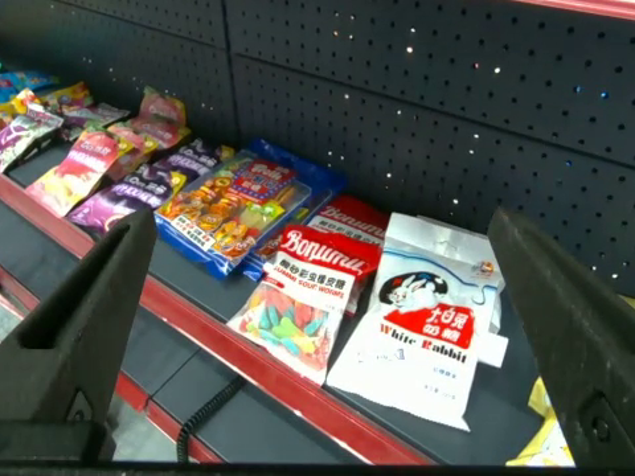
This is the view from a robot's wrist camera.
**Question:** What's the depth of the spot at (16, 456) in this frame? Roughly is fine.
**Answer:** About 6 centimeters.

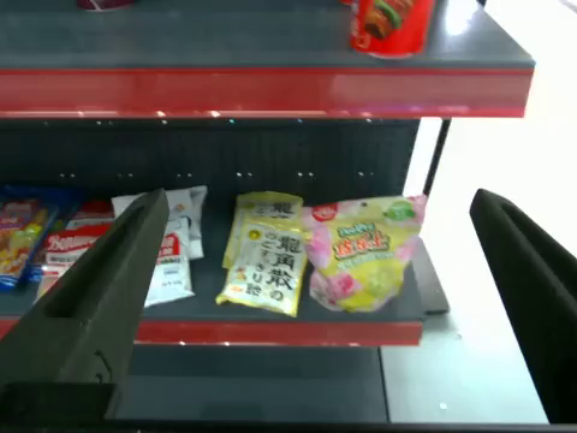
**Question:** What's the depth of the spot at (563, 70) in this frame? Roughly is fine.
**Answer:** About 223 centimeters.

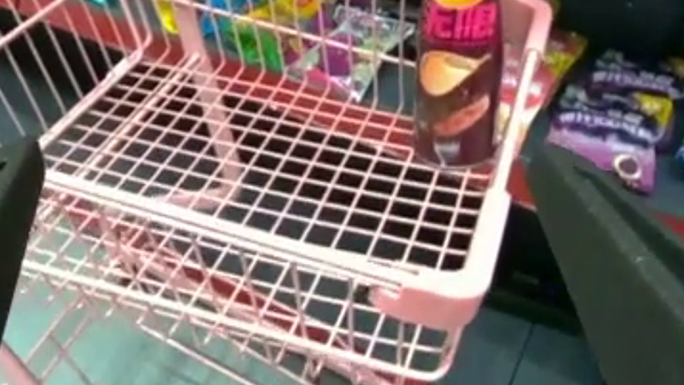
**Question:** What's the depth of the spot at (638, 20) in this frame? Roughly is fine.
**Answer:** About 83 centimeters.

